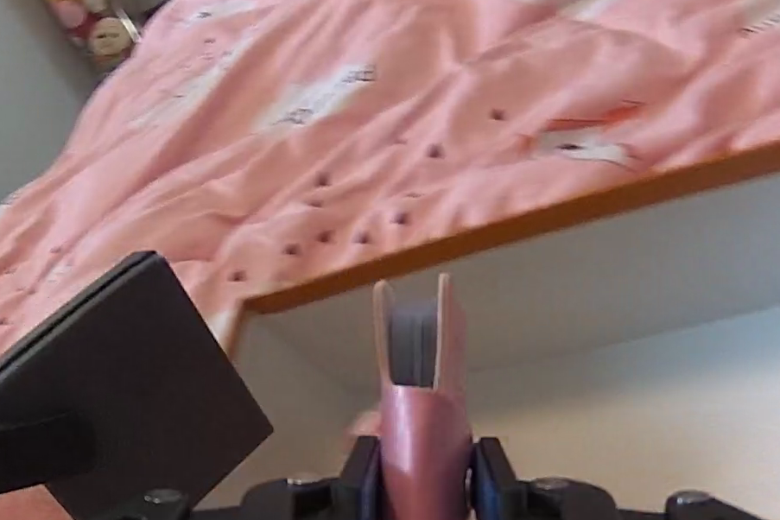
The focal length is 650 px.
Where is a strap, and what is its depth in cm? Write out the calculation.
Position in the image: (423, 401)
Edge pixels: (378, 428), (469, 426)
Apparent span = sqrt((469 - 378)^2 + (428 - 426)^2) = 91 px
True span: about 1.8 cm
Depth = focal length * true span / apparent span = 650 * 1.8 / 91 = 12.9 cm
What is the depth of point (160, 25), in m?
1.151
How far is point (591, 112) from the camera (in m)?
0.503
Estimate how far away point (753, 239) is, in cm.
27.1
